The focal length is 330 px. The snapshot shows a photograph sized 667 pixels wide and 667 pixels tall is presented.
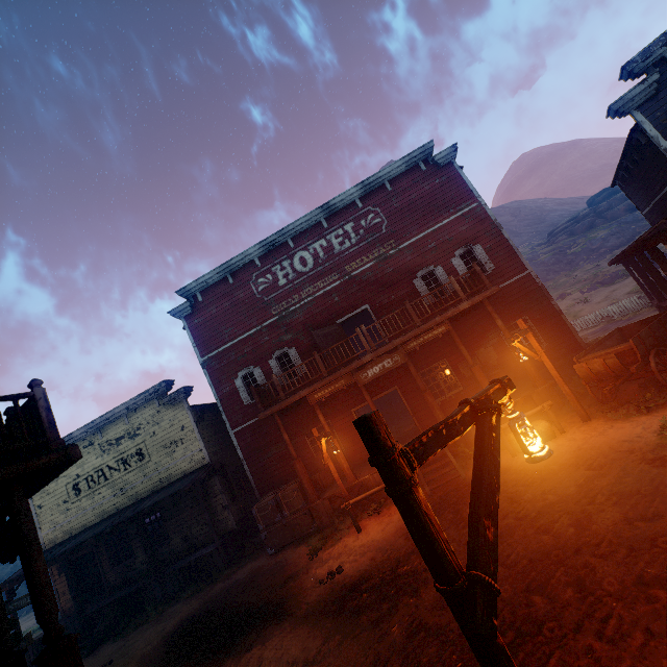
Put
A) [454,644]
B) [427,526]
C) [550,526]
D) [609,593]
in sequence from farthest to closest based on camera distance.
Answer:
[550,526] → [454,644] → [609,593] → [427,526]

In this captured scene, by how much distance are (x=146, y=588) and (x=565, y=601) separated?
52.9 ft

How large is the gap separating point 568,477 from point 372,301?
10.5 meters

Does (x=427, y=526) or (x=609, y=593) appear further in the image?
(x=609, y=593)

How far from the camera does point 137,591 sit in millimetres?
14242

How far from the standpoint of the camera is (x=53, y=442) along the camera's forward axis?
4.70m

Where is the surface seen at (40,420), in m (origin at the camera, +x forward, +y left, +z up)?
(4.78, 4.20, -1.25)

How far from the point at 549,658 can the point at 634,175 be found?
18.5 meters

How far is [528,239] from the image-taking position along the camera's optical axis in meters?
66.0

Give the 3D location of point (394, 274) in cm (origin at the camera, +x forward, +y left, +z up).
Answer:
(1608, -294, 284)

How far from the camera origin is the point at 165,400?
1672 centimetres

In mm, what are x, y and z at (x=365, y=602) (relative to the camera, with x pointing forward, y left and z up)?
(6613, -630, -5342)

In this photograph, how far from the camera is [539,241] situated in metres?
61.8

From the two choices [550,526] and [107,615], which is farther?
[107,615]

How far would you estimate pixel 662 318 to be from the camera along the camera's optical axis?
30.7 feet

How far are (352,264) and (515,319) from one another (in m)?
7.86

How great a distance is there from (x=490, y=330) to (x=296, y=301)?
9197mm

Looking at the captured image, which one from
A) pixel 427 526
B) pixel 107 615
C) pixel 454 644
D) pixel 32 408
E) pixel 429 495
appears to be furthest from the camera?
pixel 107 615

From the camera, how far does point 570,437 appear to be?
909cm

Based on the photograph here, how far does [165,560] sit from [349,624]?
13.9 m

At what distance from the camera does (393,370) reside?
15438mm

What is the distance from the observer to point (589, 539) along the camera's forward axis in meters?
5.20

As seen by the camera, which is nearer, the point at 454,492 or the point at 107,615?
the point at 454,492
